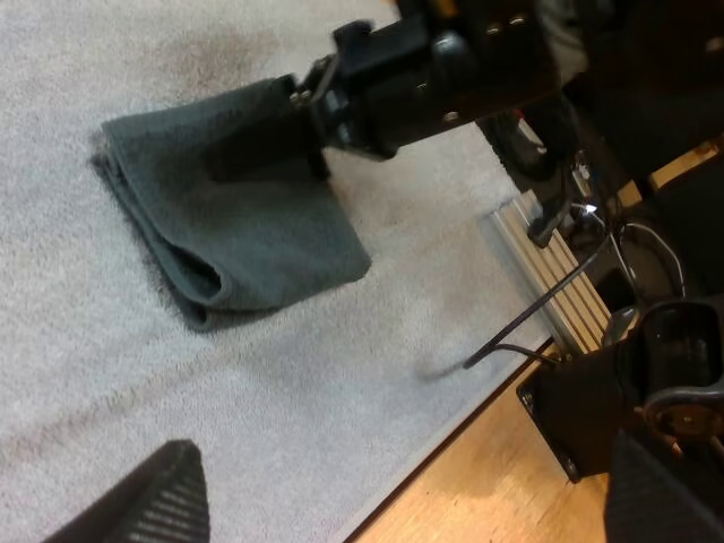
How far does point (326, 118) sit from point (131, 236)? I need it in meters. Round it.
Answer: Roughly 0.15 meters.
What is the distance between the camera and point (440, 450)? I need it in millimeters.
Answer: Looks like 501 millimeters.
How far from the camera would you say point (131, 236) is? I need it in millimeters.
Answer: Looks like 419 millimeters.
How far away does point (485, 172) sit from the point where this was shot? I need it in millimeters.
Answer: Approximately 678 millimeters.
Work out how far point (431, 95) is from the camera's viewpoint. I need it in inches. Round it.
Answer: I'd estimate 13 inches.
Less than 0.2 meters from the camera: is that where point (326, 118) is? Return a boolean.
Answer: False
